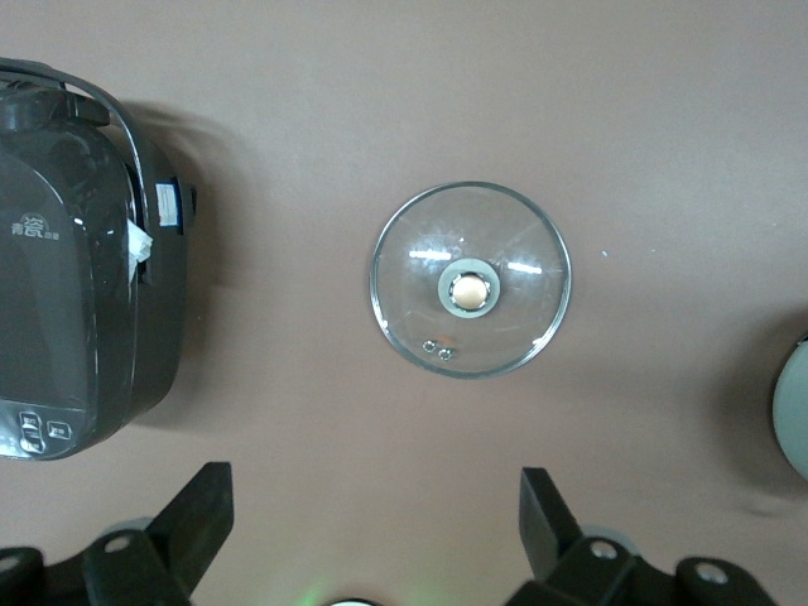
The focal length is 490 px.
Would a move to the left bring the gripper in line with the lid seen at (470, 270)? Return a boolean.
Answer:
false
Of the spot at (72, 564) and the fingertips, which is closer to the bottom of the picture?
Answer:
the spot at (72, 564)
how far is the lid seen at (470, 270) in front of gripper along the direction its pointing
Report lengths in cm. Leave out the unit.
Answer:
39.6
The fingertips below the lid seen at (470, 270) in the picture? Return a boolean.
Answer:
true
